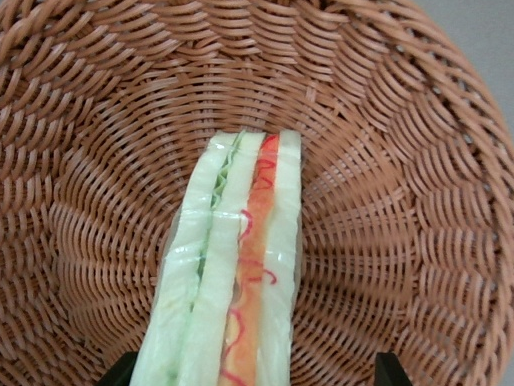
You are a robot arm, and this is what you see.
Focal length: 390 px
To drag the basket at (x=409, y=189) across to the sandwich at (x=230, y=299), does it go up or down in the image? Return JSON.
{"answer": "down"}
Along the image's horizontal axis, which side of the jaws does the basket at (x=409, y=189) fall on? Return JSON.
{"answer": "right"}
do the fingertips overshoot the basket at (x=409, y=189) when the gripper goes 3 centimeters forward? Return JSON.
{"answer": false}
